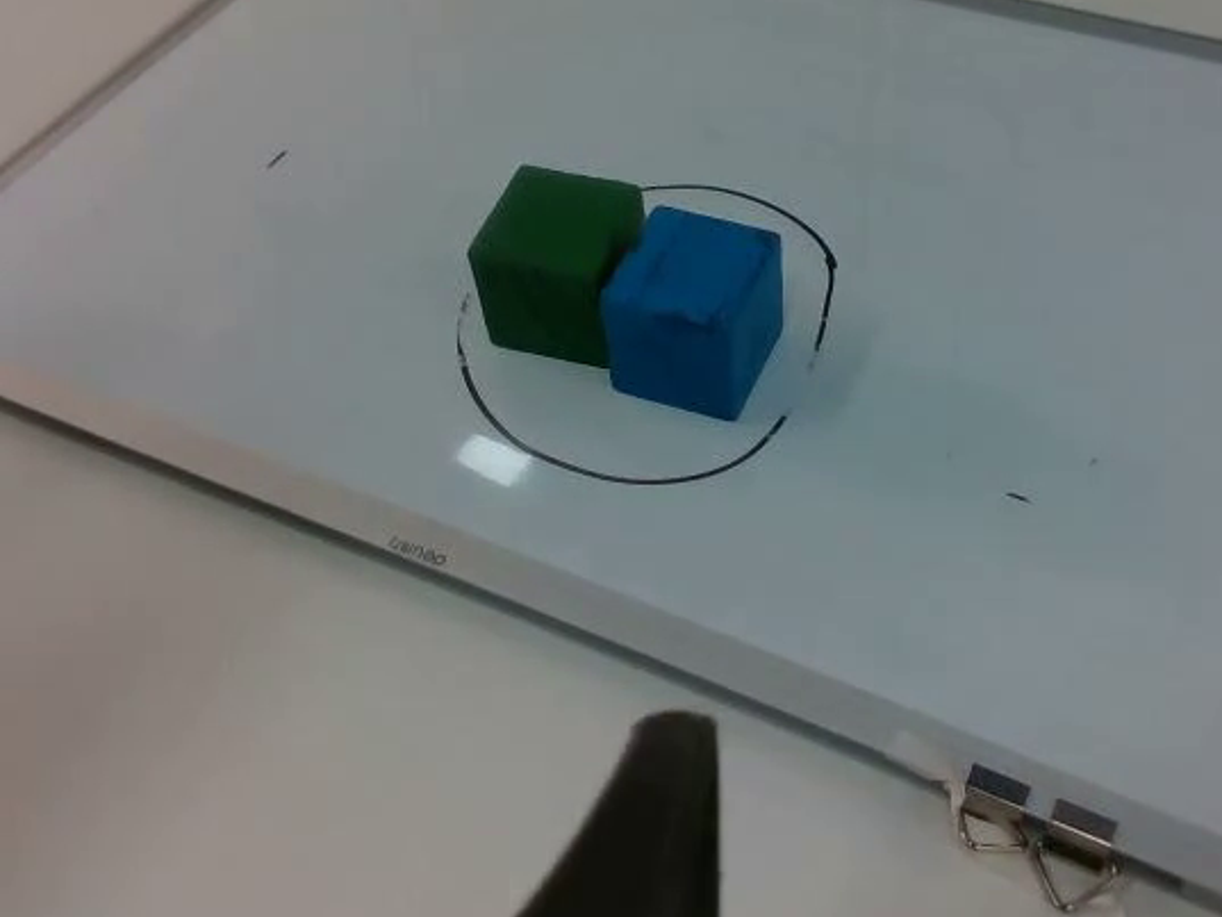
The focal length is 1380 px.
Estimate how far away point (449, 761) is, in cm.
41.6
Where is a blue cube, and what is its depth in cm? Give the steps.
Location: (695, 296)
Edge pixels: (669, 403), (715, 219)
Size in the image = √((715 - 669)² + (403 - 219)²) = 190 px
Physical size ≈ 6.6 cm
Distance from the camera = focal length · physical size / size in the image = 1380 · 6.6 / 190 = 47.9 cm
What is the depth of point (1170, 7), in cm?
65.2
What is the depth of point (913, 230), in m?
0.552
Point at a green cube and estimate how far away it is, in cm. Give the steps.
Location: (549, 249)
Edge pixels: (527, 350), (571, 176)
Size in the image = √((571 - 527)² + (350 - 176)²) = 179 px
Physical size ≈ 6.5 cm
Distance from the camera = focal length · physical size / size in the image = 1380 · 6.5 / 179 = 50.1 cm
